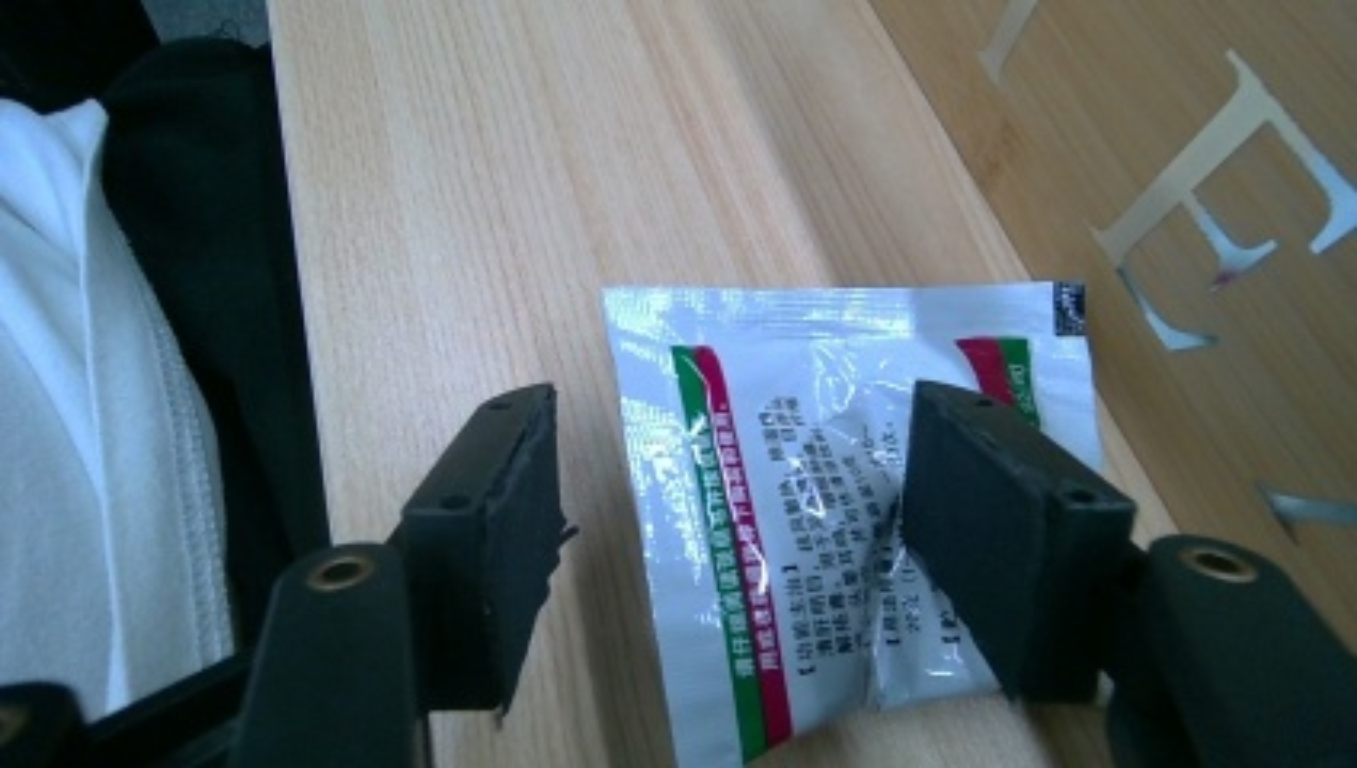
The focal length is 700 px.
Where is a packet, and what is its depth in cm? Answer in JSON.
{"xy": [808, 625], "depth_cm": 9.0}
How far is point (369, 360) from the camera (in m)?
0.13
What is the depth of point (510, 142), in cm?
15.0
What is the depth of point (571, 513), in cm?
11.8
